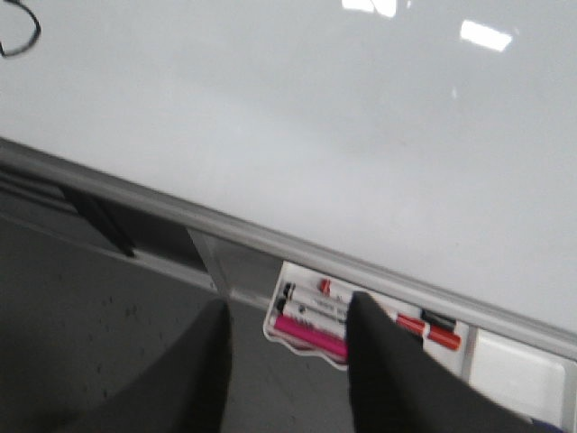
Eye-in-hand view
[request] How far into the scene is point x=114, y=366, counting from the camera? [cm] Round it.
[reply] 105
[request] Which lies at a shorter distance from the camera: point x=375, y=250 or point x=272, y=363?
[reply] point x=375, y=250
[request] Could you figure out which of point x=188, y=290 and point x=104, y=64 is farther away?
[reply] point x=188, y=290
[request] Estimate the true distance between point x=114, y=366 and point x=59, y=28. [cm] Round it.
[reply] 96
